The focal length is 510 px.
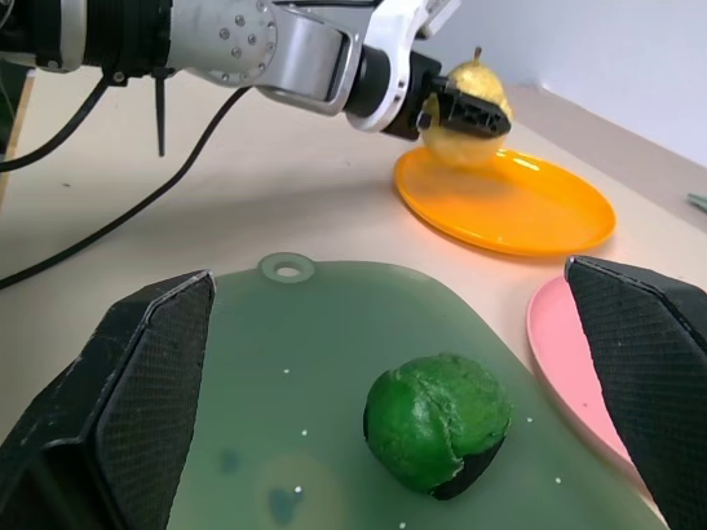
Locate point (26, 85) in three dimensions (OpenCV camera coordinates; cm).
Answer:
(-35.3, -19.3, 53.2)

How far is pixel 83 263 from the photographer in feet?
1.053

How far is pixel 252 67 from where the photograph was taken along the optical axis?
0.299 m

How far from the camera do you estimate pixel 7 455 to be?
5.5 cm

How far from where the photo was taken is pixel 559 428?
0.864 ft

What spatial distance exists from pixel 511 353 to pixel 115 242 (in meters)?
0.267

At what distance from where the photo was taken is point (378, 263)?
1.203ft

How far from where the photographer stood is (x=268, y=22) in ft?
0.954

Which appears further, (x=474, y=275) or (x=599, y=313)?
(x=474, y=275)

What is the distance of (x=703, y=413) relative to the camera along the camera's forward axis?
6.5 centimetres

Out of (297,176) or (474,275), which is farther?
(297,176)

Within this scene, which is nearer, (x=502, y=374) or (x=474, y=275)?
(x=502, y=374)

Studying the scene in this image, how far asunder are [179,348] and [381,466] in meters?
0.173

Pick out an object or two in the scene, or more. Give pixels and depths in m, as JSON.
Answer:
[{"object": "green ball", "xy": [438, 424], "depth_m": 0.199}]

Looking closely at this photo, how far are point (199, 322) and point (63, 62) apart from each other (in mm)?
231

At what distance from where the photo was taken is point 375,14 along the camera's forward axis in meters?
0.372

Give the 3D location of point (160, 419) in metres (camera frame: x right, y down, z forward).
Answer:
(-0.027, 0.022, 0.072)

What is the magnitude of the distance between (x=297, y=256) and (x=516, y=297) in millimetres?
155
